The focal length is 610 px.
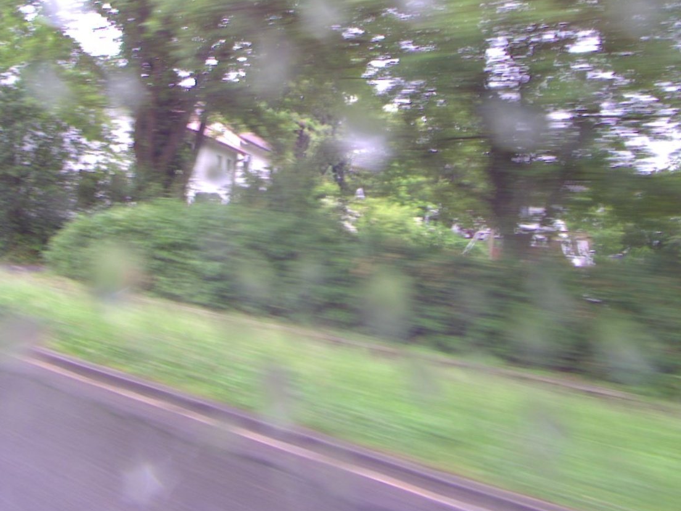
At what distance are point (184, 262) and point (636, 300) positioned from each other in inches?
292

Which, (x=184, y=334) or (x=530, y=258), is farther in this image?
(x=530, y=258)

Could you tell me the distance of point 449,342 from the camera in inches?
362

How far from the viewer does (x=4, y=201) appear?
59.3 feet

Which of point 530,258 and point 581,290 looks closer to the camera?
point 581,290

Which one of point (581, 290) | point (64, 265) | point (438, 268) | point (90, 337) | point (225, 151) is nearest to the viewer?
point (90, 337)

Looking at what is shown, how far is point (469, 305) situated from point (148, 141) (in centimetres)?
1085

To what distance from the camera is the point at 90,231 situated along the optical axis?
40.3ft

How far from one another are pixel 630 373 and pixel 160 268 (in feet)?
26.8

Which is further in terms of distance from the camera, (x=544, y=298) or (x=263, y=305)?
(x=263, y=305)

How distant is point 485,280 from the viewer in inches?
349

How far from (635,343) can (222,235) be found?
6.76 meters

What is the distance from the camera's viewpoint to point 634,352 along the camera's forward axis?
8017 millimetres

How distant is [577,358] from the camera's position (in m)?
8.61

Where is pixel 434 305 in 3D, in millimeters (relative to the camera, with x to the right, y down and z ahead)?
(1404, 732, 9217)

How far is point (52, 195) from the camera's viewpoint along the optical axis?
770 inches

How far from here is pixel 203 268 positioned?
35.6 feet

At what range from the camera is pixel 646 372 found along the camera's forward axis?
26.0 ft

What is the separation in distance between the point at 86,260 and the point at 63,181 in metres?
10.5

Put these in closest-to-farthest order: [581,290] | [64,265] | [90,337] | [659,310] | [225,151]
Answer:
[90,337] < [659,310] < [581,290] < [64,265] < [225,151]

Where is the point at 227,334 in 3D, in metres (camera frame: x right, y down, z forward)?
(-1.33, 0.90, 7.07)

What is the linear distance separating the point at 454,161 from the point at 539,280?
6373 millimetres

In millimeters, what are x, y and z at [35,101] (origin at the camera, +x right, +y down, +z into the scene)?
(-8050, -3905, 15798)
